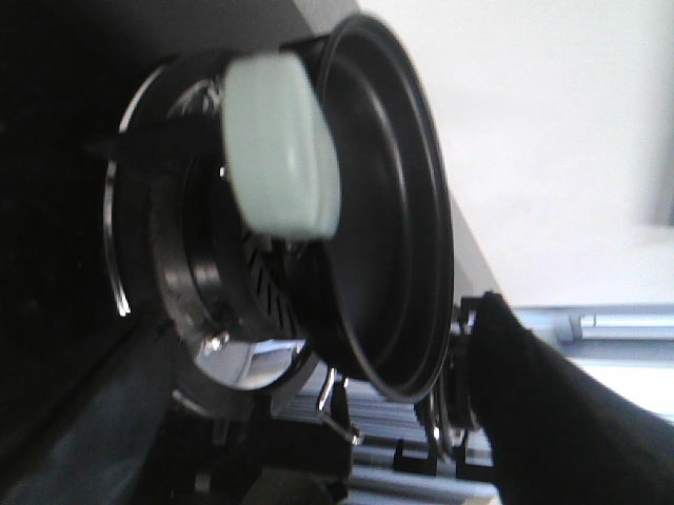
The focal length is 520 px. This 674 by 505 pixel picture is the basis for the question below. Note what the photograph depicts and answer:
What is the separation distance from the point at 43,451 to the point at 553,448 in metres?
0.07

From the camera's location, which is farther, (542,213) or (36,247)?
(542,213)

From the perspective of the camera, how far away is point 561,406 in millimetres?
83

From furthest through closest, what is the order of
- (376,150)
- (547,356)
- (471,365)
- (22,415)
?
(376,150) → (471,365) → (547,356) → (22,415)

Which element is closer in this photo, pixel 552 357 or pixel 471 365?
pixel 552 357

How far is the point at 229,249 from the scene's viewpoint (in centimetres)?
20.6

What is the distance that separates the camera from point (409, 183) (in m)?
0.30

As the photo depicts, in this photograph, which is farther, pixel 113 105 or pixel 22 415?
pixel 113 105

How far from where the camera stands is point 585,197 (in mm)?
730

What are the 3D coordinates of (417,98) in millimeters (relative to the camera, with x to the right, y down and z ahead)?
(43, -71, 281)

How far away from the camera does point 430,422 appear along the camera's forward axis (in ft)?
1.75

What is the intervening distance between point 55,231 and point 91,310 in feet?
0.10

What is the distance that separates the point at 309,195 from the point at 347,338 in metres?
0.09

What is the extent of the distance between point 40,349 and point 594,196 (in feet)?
2.37

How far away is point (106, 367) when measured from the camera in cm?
8.3

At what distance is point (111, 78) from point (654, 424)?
196mm

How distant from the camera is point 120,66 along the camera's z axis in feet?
0.65

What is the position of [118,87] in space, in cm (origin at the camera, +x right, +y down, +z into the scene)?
(-8.3, -5.4, 19.7)

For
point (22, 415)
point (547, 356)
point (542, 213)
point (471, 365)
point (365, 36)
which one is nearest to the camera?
point (22, 415)

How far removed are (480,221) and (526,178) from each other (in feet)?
0.52

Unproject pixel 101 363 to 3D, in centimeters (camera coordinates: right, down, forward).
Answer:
(-3.8, 2.1, 8.3)

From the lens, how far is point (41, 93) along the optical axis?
17.1 centimetres

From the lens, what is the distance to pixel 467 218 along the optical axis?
844 millimetres
